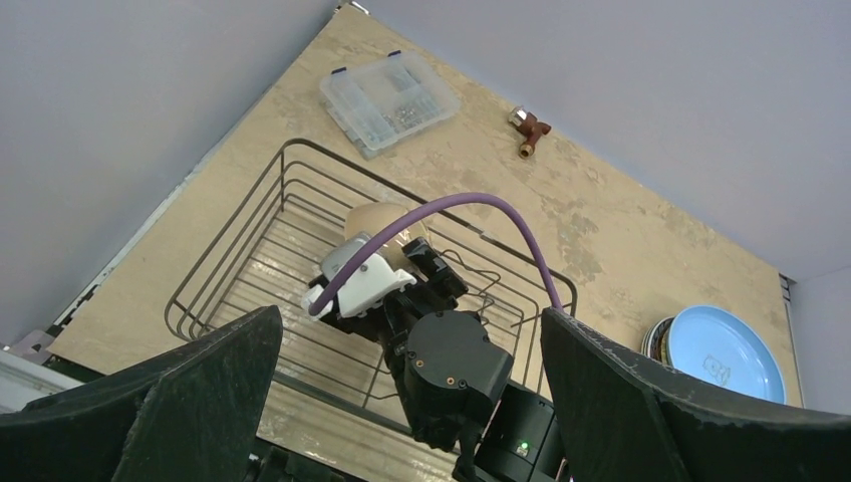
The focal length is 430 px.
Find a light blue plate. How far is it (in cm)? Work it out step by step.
Pixel: (719, 351)
Opposite edges: (670, 330), (778, 367)
Size in pixels = √((778 − 670)² + (367 − 330)²) = 114 px
True size ≈ 18.1 cm
Distance = focal length × true size ÷ size in pixels = 430 × 18.1 ÷ 114 = 68.3 cm
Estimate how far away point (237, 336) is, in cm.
11.3
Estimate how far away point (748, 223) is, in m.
0.921
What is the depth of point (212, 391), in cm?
9.9
